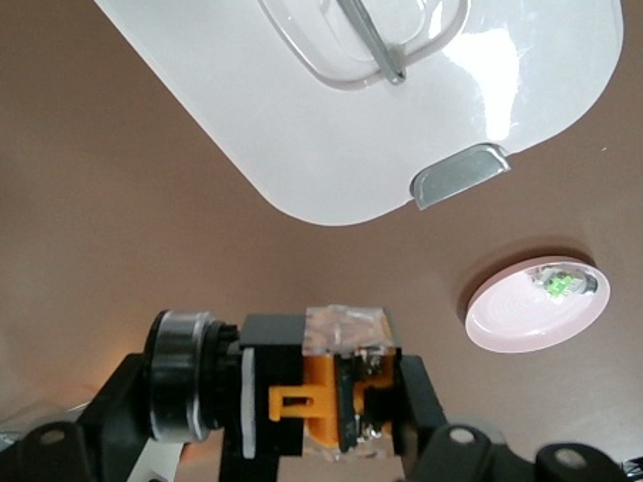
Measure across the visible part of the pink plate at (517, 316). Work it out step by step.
Physical size ~ 18.1 cm
Opposite edges: (467, 327), (606, 280)
Size in pixels = sqrt((606 - 467)**2 + (327 - 280)**2) = 147 px
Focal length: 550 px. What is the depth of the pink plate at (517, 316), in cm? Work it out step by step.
Depth = focal length * physical size / size in pixels = 550 * 18.1 / 147 = 67.7 cm
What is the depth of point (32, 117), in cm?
48.4
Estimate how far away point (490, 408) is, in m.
0.912
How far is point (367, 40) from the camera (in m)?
0.265
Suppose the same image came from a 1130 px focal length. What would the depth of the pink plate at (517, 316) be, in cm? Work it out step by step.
Depth = focal length * physical size / size in pixels = 1130 * 18.1 / 147 = 139.1 cm
